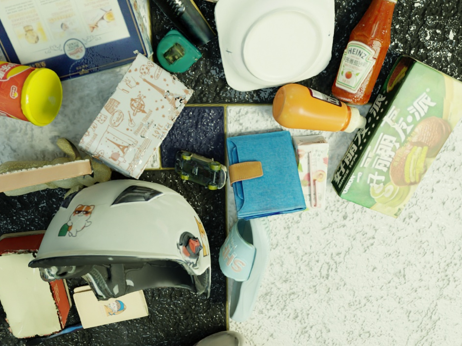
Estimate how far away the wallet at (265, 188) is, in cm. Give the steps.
Edge pixels: (259, 134), (271, 215)
Actual span ~ 12.5 cm
Span in the image = sqrt((271 - 259)**2 + (215 - 134)**2) = 82 px
Focal length ~ 450 px
Distance = focal length * actual span / span in the image = 450 * 12.5 / 82 = 68.6 cm
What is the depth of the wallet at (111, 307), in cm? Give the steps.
Edge pixels: (76, 309), (144, 295)
Actual span ~ 12.3 cm
Span in the image = sqrt((144 - 76)**2 + (309 - 295)**2) = 69 px
Distance = focal length * actual span / span in the image = 450 * 12.3 / 69 = 80.2 cm
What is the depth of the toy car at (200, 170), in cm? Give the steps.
Edge pixels: (175, 161), (226, 180)
Actual span ~ 8.3 cm
Span in the image = sqrt((226 - 175)**2 + (180 - 161)**2) = 54 px
Distance = focal length * actual span / span in the image = 450 * 8.3 / 54 = 69.2 cm
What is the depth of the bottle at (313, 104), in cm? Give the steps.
Edge pixels: (272, 111), (366, 120)
Actual span ~ 14.3 cm
Span in the image = sqrt((366 - 272)**2 + (120 - 111)**2) = 94 px
Distance = focal length * actual span / span in the image = 450 * 14.3 / 94 = 68.5 cm
